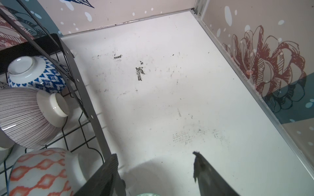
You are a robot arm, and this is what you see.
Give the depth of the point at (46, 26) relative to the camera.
0.378 metres.
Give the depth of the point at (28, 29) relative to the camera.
0.368 metres.
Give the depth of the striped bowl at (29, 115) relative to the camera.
0.172 metres.
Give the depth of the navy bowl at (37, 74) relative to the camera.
0.233 metres.
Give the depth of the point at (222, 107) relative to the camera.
0.298 metres.
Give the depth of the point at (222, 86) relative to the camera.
0.324 metres.
